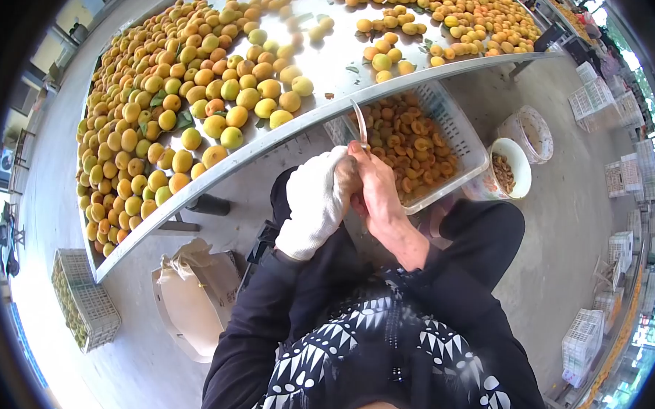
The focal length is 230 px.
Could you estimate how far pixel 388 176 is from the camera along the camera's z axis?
0.909 feet

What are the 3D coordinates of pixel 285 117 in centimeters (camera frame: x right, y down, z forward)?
(-7.6, -15.5, 38.2)

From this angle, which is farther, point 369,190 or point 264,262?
point 264,262

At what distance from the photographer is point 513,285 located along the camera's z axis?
0.746m

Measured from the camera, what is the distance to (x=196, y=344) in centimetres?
47.9

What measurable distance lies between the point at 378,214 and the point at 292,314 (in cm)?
28.2

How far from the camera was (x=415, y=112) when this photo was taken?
68.2 centimetres

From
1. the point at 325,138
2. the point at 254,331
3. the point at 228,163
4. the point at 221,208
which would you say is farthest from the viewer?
the point at 325,138

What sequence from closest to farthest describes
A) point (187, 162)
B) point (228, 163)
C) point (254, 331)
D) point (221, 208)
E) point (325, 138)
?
point (254, 331)
point (228, 163)
point (187, 162)
point (221, 208)
point (325, 138)

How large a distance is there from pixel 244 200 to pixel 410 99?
708 millimetres

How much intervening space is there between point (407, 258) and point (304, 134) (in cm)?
68.9

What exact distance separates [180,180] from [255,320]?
11.57 inches

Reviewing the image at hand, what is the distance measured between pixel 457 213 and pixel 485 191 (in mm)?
245

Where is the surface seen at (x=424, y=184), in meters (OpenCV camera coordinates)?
(0.303, -0.066, 0.668)

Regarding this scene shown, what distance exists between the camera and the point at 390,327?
0.265 m

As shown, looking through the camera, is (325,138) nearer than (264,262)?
No

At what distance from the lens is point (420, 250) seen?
0.260 m

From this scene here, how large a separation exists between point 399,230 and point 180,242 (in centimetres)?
96.9

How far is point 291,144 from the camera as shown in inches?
32.56

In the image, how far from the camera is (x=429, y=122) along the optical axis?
68.5cm

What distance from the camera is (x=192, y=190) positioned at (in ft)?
1.141

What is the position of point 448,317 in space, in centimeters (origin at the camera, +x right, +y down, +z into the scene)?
(16.4, 15.3, 24.8)

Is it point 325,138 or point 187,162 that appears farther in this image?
point 325,138
